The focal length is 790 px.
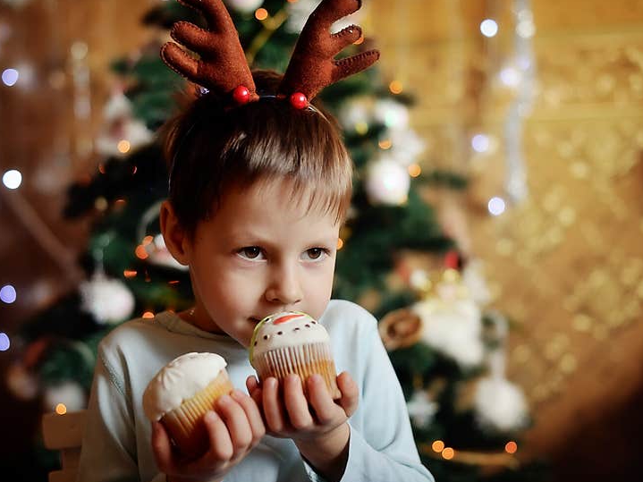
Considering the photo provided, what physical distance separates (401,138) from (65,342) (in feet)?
3.35

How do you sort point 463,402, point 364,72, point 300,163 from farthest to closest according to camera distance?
1. point 463,402
2. point 364,72
3. point 300,163

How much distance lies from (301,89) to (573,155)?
6.52 ft

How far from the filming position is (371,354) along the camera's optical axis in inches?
39.5

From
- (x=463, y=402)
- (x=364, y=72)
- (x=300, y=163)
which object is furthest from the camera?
(x=463, y=402)

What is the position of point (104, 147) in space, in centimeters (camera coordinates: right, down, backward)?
(-53, -23, -194)

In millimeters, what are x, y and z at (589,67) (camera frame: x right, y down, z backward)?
(892, -577, -2656)

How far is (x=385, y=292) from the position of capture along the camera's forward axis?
6.60 feet

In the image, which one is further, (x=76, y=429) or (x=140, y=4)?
(x=140, y=4)

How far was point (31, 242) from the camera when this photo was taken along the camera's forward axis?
286 centimetres

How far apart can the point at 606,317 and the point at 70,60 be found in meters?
2.06

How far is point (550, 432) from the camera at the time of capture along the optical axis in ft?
8.85

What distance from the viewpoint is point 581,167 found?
2678 mm

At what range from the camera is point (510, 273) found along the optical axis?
272 centimetres

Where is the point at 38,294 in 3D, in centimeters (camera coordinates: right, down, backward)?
(-103, 20, -287)

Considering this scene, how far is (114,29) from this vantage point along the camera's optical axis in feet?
9.17

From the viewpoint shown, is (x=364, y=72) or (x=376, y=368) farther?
(x=364, y=72)

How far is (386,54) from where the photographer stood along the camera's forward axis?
2751mm

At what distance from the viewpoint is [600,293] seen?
2676 mm

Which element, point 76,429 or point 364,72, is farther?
point 364,72

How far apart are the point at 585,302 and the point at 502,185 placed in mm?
486

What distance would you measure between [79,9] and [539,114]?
164 centimetres

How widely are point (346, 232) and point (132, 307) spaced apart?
21.0 inches
